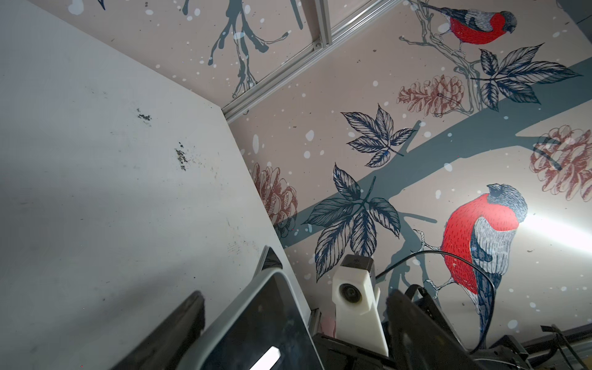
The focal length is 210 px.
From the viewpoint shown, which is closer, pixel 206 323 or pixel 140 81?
pixel 206 323

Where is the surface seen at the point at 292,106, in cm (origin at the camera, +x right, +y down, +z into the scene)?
(-0.9, -24.0, 72.5)

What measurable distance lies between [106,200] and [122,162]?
6.6 centimetres

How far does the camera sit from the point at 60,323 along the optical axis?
0.185m

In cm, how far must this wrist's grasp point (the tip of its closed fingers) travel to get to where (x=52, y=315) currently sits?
23.8

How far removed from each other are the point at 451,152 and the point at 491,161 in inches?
3.75

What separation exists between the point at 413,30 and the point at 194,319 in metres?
0.820

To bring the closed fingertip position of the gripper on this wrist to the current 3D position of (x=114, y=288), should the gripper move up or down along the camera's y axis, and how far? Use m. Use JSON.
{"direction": "down", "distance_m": 0.062}

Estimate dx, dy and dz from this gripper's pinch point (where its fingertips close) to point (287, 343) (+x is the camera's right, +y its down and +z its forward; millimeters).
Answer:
(-3, 29, 14)

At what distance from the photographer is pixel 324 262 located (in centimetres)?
70.1

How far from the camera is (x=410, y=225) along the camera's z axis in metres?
0.622

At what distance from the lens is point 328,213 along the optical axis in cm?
69.2

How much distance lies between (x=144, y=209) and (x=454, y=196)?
0.732 m

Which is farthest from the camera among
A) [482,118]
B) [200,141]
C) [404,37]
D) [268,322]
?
[404,37]

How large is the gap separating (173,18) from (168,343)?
0.549 meters

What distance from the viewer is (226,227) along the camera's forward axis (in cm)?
46.0

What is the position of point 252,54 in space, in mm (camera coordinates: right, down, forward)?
(-123, -344, 609)

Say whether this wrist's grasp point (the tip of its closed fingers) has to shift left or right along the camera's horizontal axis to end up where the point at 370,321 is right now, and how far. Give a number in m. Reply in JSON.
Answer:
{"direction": "right", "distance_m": 0.073}

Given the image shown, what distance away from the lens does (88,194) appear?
0.821 feet

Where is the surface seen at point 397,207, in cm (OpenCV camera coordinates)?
(31.2, 7.6, 63.1)

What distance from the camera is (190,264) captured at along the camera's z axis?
0.335 m

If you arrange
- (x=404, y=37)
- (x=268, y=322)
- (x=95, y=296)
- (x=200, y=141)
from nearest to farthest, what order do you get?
(x=268, y=322) < (x=95, y=296) < (x=200, y=141) < (x=404, y=37)

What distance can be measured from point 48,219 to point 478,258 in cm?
86.4

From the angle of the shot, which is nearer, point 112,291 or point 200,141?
point 112,291

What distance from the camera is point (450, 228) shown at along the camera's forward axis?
0.594 metres

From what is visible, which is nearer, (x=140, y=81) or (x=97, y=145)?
(x=97, y=145)

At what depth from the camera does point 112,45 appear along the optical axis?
1.322 ft
